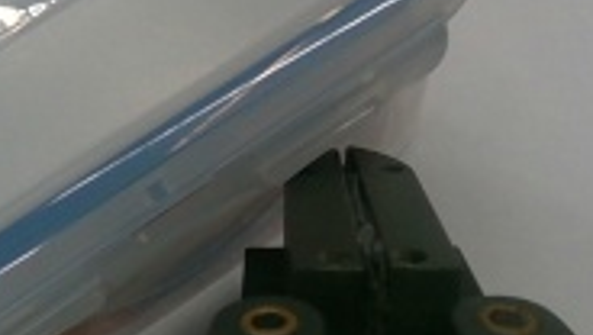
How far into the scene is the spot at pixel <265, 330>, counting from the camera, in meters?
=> 0.074 m
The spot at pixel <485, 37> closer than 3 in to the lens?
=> no
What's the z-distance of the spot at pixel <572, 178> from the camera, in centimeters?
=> 15.3 cm
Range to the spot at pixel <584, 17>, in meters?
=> 0.167 m
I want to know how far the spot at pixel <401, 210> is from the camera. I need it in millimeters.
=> 90 mm
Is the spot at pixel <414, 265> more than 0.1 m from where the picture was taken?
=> no
